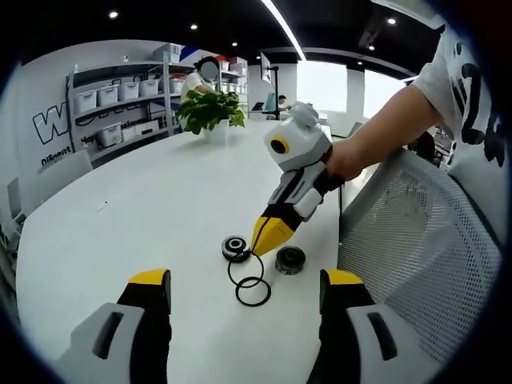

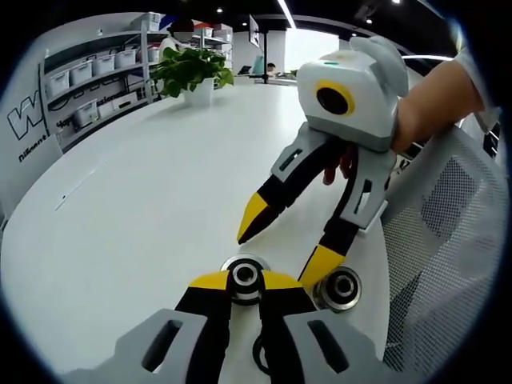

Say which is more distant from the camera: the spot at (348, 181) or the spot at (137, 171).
spot at (137, 171)
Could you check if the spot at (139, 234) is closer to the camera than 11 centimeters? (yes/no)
No.
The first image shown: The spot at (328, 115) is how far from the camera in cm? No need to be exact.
461
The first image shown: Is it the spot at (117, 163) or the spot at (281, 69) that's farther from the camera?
spot at (281, 69)
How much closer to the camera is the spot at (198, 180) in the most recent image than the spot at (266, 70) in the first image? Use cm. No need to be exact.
147
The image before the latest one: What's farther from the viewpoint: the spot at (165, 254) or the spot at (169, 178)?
spot at (169, 178)
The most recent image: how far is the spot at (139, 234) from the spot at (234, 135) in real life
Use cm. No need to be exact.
30
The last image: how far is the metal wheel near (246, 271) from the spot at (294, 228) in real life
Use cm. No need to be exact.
8
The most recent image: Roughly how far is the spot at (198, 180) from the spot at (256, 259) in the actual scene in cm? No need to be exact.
16
